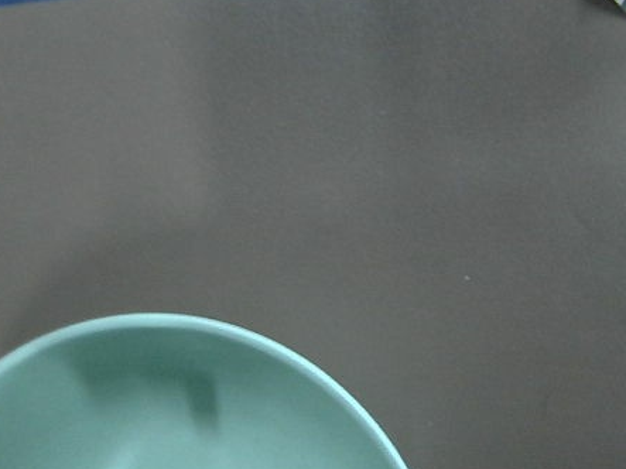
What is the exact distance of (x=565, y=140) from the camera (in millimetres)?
201

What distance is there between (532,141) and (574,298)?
5.0cm

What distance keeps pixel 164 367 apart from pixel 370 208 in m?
0.079

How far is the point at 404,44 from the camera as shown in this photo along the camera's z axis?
0.679 feet

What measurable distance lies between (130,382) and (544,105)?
0.151 metres

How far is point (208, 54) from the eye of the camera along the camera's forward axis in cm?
21.4

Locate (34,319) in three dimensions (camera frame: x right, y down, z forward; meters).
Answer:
(-0.092, 0.028, 0.219)

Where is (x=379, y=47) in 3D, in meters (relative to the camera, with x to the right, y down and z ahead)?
(0.021, -0.060, 0.208)

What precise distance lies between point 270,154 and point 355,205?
3.2 centimetres

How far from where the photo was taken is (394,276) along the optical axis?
206mm

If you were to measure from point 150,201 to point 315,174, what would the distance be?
0.055 metres

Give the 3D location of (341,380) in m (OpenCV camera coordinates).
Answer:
(0.009, 0.046, 0.208)

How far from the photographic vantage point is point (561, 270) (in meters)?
0.201

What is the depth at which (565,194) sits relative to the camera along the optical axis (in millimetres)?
201

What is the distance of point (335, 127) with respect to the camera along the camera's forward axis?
0.686 ft

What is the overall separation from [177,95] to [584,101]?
5.12 inches

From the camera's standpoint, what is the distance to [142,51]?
21.6 cm

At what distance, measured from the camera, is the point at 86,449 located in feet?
0.644
